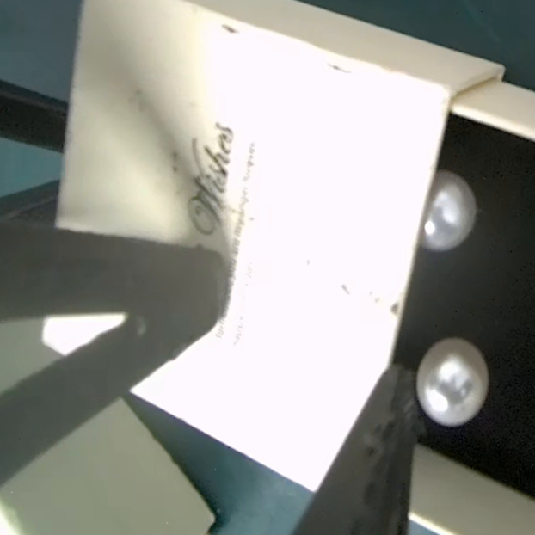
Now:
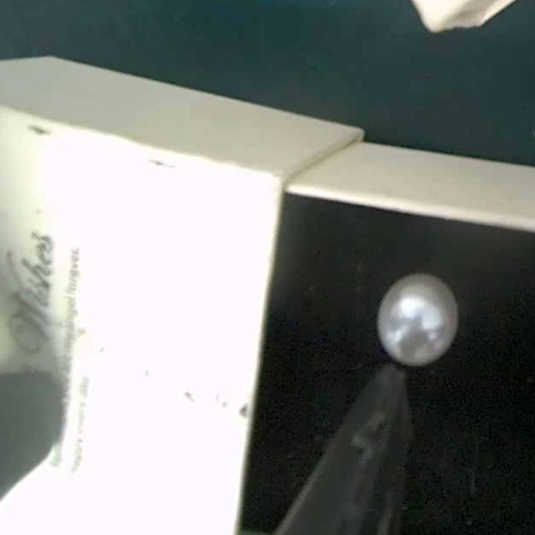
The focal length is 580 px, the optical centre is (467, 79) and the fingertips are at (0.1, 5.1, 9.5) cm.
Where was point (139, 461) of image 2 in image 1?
[288, 340]
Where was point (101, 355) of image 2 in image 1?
[267, 245]
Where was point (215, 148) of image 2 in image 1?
[385, 61]
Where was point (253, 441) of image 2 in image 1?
[397, 341]
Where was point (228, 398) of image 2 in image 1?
[381, 295]
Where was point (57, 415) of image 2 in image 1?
[223, 292]
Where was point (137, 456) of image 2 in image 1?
[286, 335]
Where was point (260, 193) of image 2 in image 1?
[428, 103]
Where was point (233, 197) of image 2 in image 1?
[401, 106]
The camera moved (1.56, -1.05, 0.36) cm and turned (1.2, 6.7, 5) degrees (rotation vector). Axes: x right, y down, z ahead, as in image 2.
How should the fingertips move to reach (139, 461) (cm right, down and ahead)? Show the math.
In image 1: (288, 340)
Lens distortion: small
Without the rotation = (288, 340) rotated by (-1.2, -6.7, -5) degrees = (234, 385)
Parallax in x = 234 − 139 = 95 px
Pixels from centre = 234 − 467 = -233 px
Depth = (focal length × move right − pixels from centre × move ahead) ÷ parallax = (580 × 1.56 − (-233) × 0.36) ÷ 95 = (904.8 − (-83.88)) ÷ 95 = 988.68 ÷ 95 = 10.4 cm
Right of the camera ≈ -5.9 cm
Down from the camera ≈ 6.4 cm
Offset = (right, down, depth) − fingertips = (-5.9, 6.4, 10.4) − (0.1, 5.1, 9.5) = (-6.0, 1.3, 0.9) cm
Between the fingers? no
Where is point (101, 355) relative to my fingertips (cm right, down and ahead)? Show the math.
In image 1: (267, 245)
Lens distortion: small
Without the rotation = (267, 245) rotated by (-1.2, -6.7, -5) degrees = (203, 287)
Parallax in x = 203 − 101 = 102 px
Pixels from centre = 203 − 467 = -264 px
Depth = (focal length × move right − pixels from centre × move ahead) ÷ parallax = (580 × 1.56 − (-264) × 0.36) ÷ 102 = (904.8 − (-95.04)) ÷ 102 = 999.84 ÷ 102 = 9.8 cm
Right of the camera ≈ -6.2 cm
Down from the camera ≈ 4.4 cm
Offset = (right, down, depth) − fingertips = (-6.2, 4.4, 9.8) − (0.1, 5.1, 9.5) = (-6.3, -0.7, 0.3) cm
Between the fingers? no
